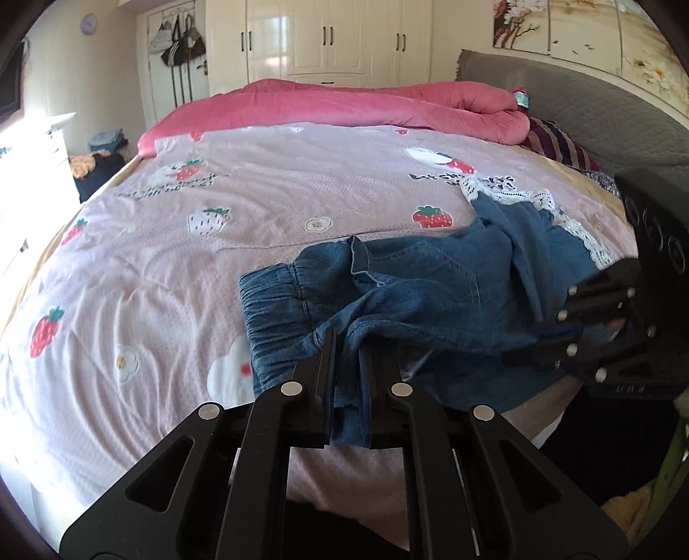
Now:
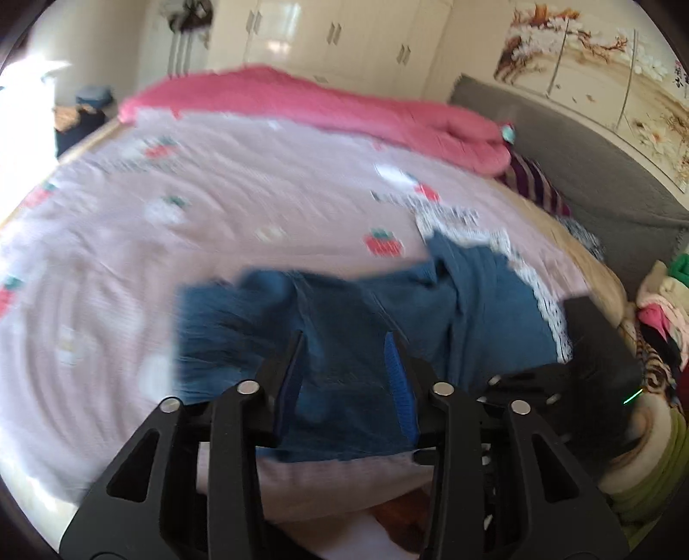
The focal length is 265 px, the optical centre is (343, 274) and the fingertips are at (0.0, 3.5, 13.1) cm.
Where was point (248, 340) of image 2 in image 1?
[319, 308]
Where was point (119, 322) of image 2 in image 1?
[175, 331]
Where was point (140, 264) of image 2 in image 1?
[188, 273]
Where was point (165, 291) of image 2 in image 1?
[219, 292]
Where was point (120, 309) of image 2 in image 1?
[174, 318]
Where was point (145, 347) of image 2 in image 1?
[206, 350]
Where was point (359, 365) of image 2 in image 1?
[440, 326]
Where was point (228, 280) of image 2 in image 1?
[285, 263]
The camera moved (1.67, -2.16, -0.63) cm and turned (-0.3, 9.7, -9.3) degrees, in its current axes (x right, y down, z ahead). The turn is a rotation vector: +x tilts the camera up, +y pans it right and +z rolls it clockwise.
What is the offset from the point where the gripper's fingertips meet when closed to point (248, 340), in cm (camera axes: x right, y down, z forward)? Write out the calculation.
In image 1: (319, 308)
Lens distortion: too large to triangulate
Depth by eye: about 17.3 cm
Right of the camera: about -6.7 cm
Down from the camera: about 4.6 cm
From the fingertips = (right, down, depth) - fingertips = (-6.7, 4.6, 17.3) - (0.0, 3.5, 13.1) = (-6.7, 1.1, 4.2) cm
Between the fingers? no
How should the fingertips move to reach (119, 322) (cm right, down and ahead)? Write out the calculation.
In image 1: (175, 331)
Lens distortion: too large to triangulate
Depth by eye: about 16.7 cm
Right of the camera: about -19.6 cm
Down from the camera: about 4.2 cm
From the fingertips = (right, down, depth) - fingertips = (-19.6, 4.2, 16.7) - (0.0, 3.5, 13.1) = (-19.6, 0.7, 3.6) cm
Between the fingers? no
